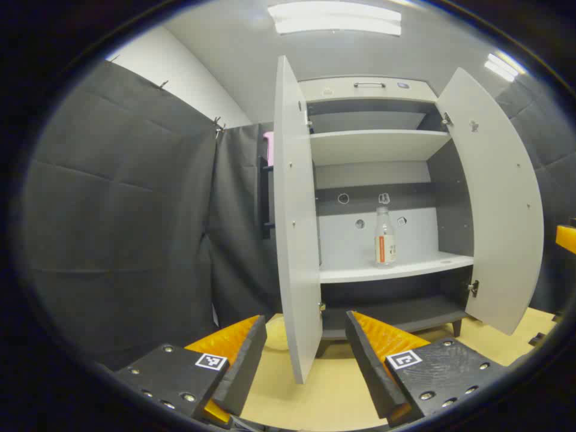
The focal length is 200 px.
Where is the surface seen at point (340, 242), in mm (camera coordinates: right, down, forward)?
(203, 116, 719)

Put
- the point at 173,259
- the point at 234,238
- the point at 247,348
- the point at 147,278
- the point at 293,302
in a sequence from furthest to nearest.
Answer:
the point at 234,238
the point at 173,259
the point at 147,278
the point at 293,302
the point at 247,348

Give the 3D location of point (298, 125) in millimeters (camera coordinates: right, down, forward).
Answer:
(19, -227, 378)

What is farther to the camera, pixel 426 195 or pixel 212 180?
pixel 212 180

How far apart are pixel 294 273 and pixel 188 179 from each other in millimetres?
972

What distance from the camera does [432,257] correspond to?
1.650 feet

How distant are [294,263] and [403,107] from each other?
69.8 centimetres

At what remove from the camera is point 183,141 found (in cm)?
94.2

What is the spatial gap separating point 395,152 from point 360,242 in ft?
1.377

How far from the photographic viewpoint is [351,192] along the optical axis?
0.719m

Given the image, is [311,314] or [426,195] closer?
[311,314]

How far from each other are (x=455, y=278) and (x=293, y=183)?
2.100 feet

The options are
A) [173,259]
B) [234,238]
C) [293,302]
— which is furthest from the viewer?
[234,238]

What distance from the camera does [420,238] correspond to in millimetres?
632

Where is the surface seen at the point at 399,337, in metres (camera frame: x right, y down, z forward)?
(0.072, 0.093, 0.087)

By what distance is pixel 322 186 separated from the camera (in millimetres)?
757

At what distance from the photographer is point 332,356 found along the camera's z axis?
448 millimetres

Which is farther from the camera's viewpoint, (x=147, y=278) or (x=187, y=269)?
(x=187, y=269)

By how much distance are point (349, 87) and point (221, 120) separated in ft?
3.985

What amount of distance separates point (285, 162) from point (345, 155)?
481 millimetres

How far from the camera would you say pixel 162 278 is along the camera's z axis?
0.691 metres

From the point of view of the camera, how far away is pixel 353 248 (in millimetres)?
701

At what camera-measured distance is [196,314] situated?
2.570 ft
